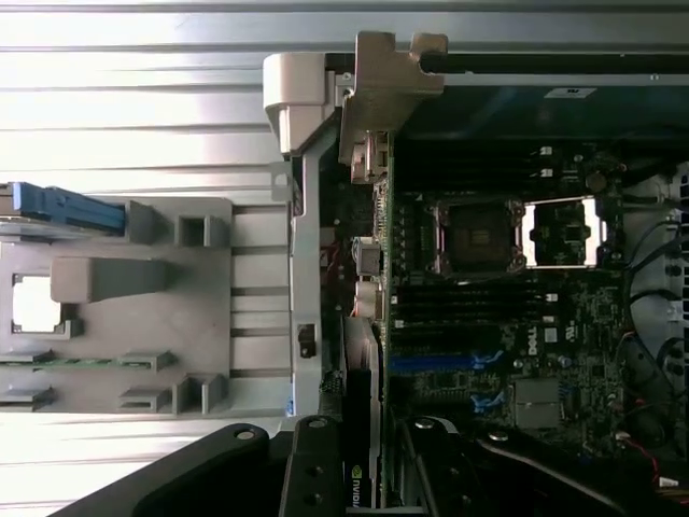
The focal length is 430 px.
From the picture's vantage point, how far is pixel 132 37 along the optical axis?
41.5 cm

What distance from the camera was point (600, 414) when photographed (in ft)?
1.33

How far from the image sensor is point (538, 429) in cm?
40.2

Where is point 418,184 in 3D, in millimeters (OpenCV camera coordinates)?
(70, -74, 400)

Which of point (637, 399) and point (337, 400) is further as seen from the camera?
point (637, 399)

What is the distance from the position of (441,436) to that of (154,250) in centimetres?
37.5

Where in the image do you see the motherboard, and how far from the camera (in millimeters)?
[506, 323], 402 millimeters

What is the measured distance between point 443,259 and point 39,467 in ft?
1.45

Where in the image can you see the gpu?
(357, 476)

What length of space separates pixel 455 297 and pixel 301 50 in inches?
11.22

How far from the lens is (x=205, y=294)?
409mm

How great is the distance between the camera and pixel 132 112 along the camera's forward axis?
414mm

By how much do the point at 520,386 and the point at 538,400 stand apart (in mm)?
22

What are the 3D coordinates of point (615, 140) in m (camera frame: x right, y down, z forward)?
(0.261, -0.118, 0.402)

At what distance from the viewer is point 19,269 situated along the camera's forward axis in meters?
0.40

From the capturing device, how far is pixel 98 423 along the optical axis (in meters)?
0.41

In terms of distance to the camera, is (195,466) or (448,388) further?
(448,388)

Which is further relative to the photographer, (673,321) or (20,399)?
(673,321)

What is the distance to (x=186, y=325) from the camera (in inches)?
16.09
